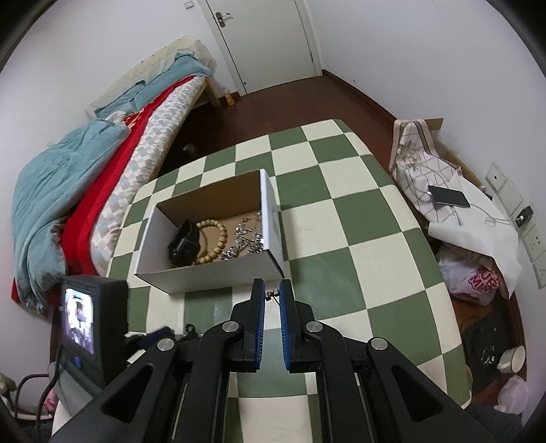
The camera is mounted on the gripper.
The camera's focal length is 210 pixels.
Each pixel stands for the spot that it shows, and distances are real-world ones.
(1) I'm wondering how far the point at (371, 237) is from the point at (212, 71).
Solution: 89.7 inches
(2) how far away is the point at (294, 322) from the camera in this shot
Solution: 3.0 inches
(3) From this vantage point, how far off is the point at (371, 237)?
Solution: 9.6 inches
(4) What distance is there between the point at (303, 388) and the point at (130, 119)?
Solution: 76.3 inches
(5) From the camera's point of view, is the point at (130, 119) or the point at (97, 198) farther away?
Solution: the point at (130, 119)
